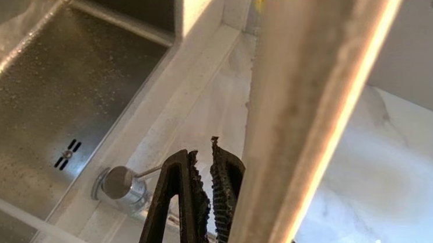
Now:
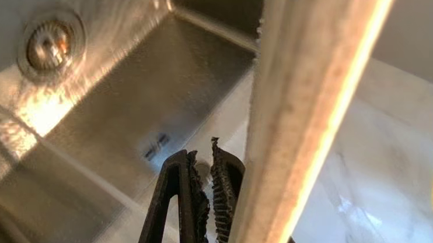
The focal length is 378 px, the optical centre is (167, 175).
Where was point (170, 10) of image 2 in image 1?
[64, 0]
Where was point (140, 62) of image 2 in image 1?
[37, 59]
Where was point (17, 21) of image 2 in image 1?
out of view
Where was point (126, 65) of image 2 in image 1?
[20, 64]
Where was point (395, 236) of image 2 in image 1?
[311, 215]
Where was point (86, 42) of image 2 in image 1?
out of view
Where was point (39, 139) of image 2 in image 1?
out of view
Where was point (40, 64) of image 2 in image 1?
out of view
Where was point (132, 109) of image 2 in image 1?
[34, 113]
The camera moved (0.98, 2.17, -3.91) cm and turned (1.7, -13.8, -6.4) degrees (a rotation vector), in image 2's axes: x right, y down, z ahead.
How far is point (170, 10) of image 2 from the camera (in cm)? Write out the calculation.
Match in image 1: (64, 0)
Lens distortion: small
With the camera's turn undone = (64, 0) rotated by (-1.7, 13.8, 6.4) degrees = (176, 13)
Parallax in x = 176 - 170 = 6 px, too small to triangulate
Estimated depth ~ 67.3 cm
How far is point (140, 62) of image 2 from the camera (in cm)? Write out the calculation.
Match in image 1: (37, 59)
Lens distortion: small
With the camera's turn undone = (37, 59) rotated by (-1.7, 13.8, 6.4) degrees = (145, 68)
Parallax in y = 68 - 62 = 6 px, too small to triangulate
Estimated depth ~ 64.7 cm
